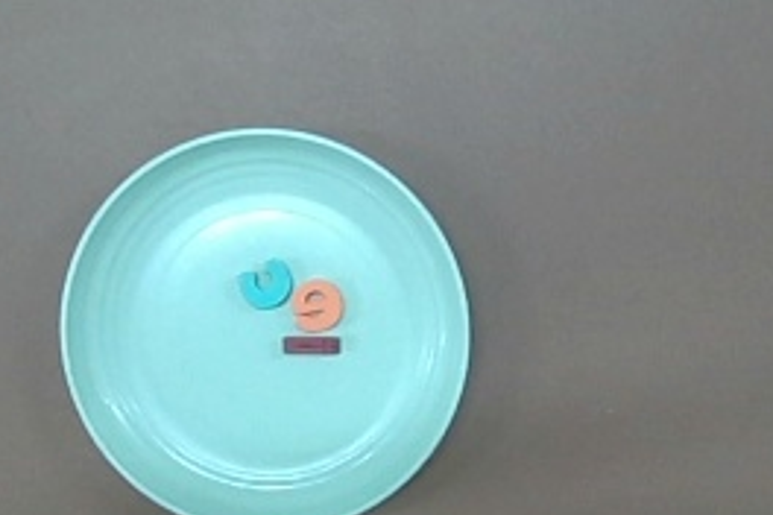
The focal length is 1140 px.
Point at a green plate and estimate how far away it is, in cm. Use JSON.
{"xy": [259, 431], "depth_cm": 57.1}
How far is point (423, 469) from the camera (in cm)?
58.1
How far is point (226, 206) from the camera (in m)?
0.551
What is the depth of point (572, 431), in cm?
57.7
